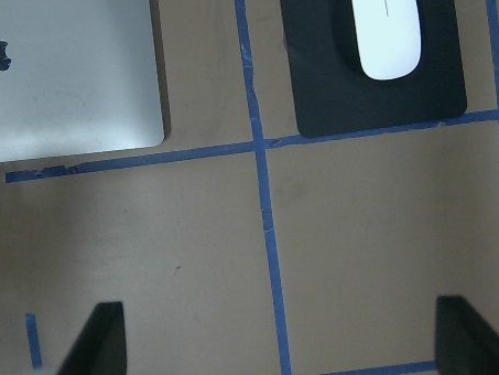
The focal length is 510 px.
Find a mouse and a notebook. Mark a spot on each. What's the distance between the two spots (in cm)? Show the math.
Mouse: pixel (384, 4), depth ≈ 46.8 cm
Notebook: pixel (20, 53), depth ≈ 49.3 cm
Difference in the image plane ≈ 34.6 cm
Depth difference = 49.3 - 46.8 = 2.5 cm
Total distance = sqrt(difference in the image plane^2 + depth difference^2) = sqrt(34.6^2 + 2.5^2) = 34.7 cm
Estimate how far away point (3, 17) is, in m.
0.491
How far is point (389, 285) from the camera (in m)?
0.507
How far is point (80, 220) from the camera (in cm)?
50.6
